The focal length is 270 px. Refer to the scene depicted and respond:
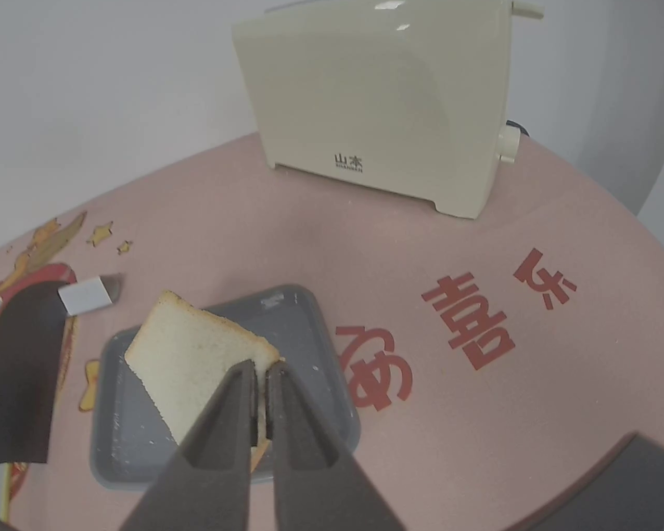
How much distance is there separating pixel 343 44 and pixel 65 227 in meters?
0.400

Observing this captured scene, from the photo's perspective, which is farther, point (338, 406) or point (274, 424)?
point (338, 406)

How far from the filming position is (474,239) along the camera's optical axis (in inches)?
7.92

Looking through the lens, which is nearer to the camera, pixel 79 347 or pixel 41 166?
pixel 79 347

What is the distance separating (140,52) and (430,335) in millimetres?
403

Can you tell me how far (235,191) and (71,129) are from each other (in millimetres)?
266

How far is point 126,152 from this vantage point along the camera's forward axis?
28.6cm

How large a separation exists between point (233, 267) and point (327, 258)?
0.072 meters

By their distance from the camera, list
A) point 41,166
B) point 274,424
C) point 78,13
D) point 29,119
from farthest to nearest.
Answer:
point 41,166 → point 29,119 → point 78,13 → point 274,424

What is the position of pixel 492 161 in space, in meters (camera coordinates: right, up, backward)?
(0.114, 0.067, -0.172)

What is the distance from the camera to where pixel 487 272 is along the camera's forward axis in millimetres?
185

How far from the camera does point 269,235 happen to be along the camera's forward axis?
216 millimetres

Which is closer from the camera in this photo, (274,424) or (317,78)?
(274,424)

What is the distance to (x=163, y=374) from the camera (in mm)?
93

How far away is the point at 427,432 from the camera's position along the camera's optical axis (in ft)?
0.437

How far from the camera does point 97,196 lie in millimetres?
283

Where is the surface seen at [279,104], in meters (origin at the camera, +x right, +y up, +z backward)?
(-0.041, 0.142, -0.209)

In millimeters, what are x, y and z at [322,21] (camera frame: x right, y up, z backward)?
(3, 158, -136)

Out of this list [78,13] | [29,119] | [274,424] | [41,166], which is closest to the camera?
[274,424]

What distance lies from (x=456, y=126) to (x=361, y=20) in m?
0.089

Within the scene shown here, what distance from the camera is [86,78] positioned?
0.188 meters

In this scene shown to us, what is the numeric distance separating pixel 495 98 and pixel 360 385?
0.599ft

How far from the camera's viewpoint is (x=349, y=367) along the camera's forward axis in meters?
0.155
